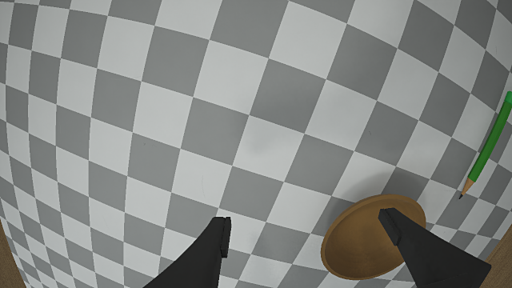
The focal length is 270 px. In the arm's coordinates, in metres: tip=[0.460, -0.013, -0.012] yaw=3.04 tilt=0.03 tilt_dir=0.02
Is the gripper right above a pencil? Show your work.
Pencil: pixel (490, 143)
Spot straight below the gripper: (297, 169)
Gap right in the image ≈ 0.157 m
Gap up in the image ≈ 0.019 m
Image right, in the arm's axes = (cos(yaw), sin(yaw)) = (cos(3.04), sin(3.04)) = (-0.995, 0.101)
Image up, in the arm's axes = (-sin(yaw), cos(yaw)) = (-0.101, -0.995)
Move = gap right * image right + gap up * image up = 0.157 * (-0.995, 0.101) + 0.019 * (-0.101, -0.995) = (-0.158, -0.003) m
New position = tip + move = (0.460, -0.013) + (-0.158, -0.003) = (0.302, -0.016) m
Distance to move = sqrt((-0.158)^2 + (-0.003)^2) = 0.158 m
Lined up (within 0.02 m)? 0.158 >= 0.02, so no
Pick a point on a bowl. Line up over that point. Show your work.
Bowl: pixel (366, 238)
Spot straight below the gripper: (297, 169)
Gap right in the image ≈ 0.058 m
Gap up in the image ≈ -0.061 m
Image right, in the arm's axes = (cos(yaw), sin(yaw)) = (cos(3.04), sin(3.04)) = (-0.995, 0.101)
Image up, in the arm's axes = (-sin(yaw), cos(yaw)) = (-0.101, -0.995)
Move = gap right * image right + gap up * image up = 0.058 * (-0.995, 0.101) + (-0.061) * (-0.101, -0.995) = (-0.052, 0.067) m
New position = tip + move = (0.460, -0.013) + (-0.052, 0.067) = (0.408, 0.054) m
Distance to move = sqrt((-0.052)^2 + 0.067^2) = 0.085 m
Lined up before moving (within 0.02 m)? 0.085 >= 0.02, so no
